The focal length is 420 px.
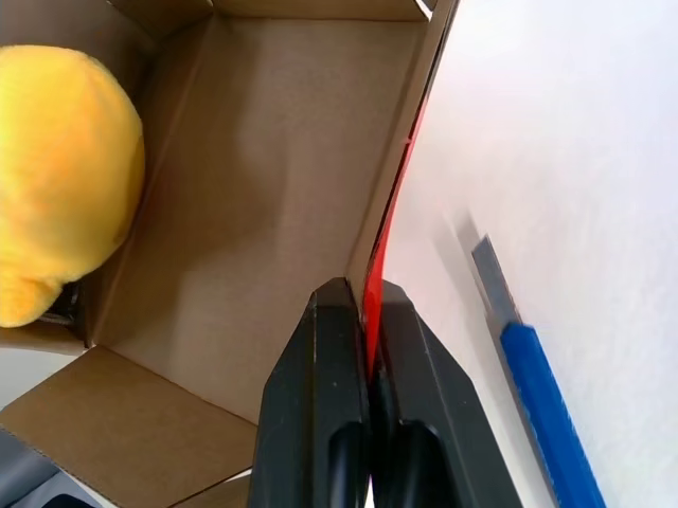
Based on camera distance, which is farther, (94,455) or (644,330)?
(644,330)

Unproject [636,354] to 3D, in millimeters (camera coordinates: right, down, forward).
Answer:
(122, 41, 167)

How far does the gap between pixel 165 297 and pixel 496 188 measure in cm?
14.6

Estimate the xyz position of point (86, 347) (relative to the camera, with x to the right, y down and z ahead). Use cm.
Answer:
(-10.5, 4.1, 17.8)

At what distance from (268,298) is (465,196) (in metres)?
0.100

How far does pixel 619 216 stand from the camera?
0.571 ft

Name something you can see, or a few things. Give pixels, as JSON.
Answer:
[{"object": "red tape", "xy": [386, 238]}]

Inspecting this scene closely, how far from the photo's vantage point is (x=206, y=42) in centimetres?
18.3

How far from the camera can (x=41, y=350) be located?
16.4 centimetres

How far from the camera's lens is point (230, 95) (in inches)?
6.71

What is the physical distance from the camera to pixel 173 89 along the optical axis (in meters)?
0.186

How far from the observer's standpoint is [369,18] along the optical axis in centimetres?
15.1

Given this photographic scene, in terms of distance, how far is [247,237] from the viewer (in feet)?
0.501

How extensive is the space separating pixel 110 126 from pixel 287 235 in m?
0.066

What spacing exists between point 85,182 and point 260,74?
0.078 metres

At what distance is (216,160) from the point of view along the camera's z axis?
0.165 meters

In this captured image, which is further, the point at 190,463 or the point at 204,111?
the point at 204,111
